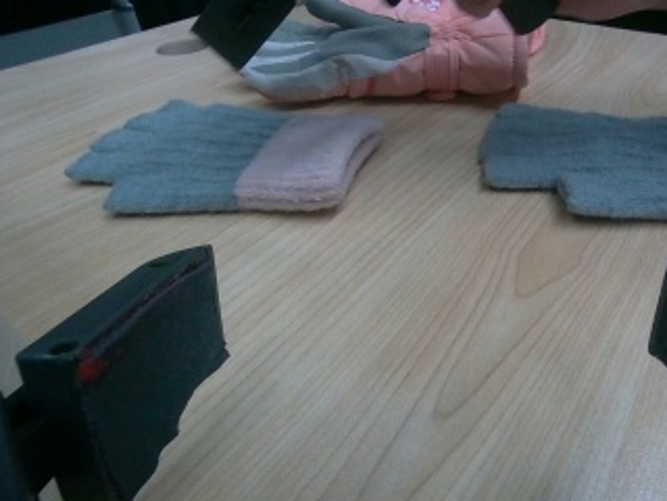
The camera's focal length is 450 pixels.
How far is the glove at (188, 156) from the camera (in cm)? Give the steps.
Physical span ≈ 15.4 cm
Endpoints: (84, 156), (367, 156)
Apparent span = 367 - 84 = 283 px
Distance = focal length * physical span / apparent span = 450 * 15.4 / 283 = 24.5 cm
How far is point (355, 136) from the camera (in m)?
0.239
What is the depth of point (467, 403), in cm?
13.6
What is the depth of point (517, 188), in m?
0.224
